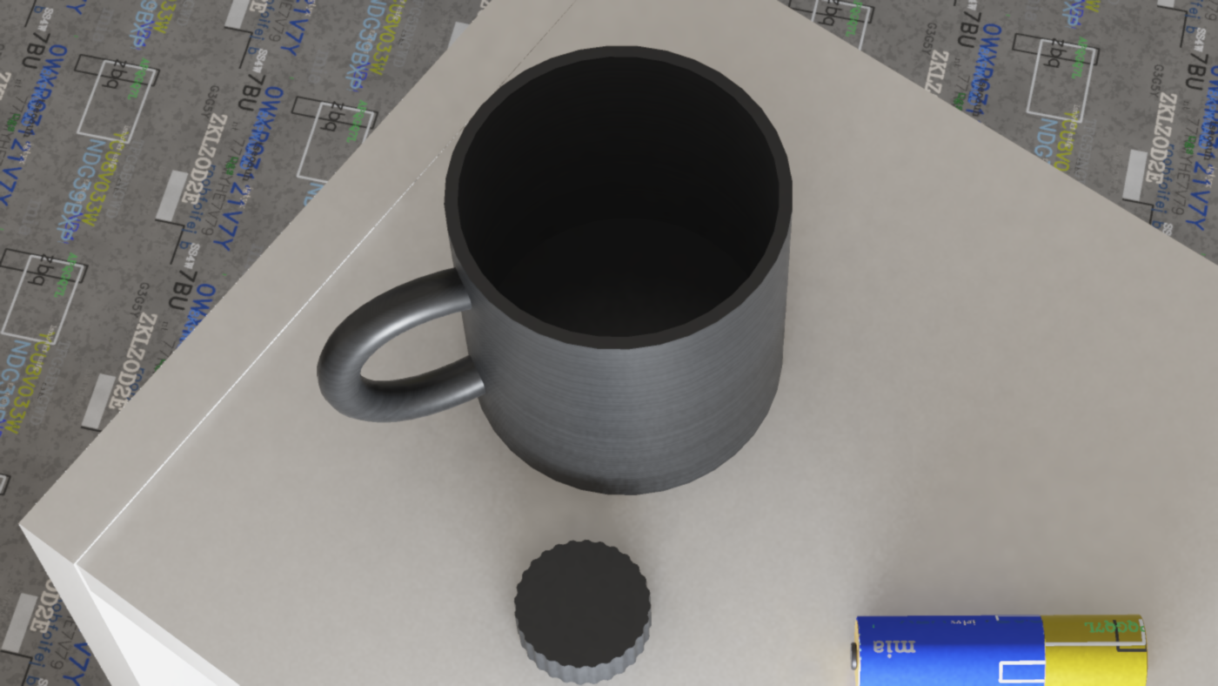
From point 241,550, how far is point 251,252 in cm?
165.7

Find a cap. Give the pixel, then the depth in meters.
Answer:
(583, 612), 0.625 meters

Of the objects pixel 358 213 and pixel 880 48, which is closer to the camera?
pixel 358 213

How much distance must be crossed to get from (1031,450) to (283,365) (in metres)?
0.184

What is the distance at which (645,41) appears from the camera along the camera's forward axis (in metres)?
0.708

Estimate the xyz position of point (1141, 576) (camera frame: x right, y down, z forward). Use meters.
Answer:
(0.125, 0.055, 0.638)

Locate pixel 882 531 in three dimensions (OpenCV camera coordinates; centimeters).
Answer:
(6.5, 4.5, 64.5)

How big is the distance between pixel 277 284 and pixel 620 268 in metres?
0.086

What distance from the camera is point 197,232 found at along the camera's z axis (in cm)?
229.6

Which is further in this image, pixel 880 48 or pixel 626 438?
pixel 880 48

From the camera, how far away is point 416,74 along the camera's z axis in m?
2.360

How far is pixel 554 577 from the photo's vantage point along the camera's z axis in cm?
63.0

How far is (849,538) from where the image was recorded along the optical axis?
644 millimetres

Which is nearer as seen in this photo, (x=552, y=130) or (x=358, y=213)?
(x=552, y=130)

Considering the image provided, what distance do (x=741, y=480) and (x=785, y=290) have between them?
0.182 ft

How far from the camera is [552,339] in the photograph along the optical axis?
58.2 cm

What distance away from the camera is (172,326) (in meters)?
2.256

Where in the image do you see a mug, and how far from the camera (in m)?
[600,248], 0.676 m

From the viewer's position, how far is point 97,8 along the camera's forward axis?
7.874ft
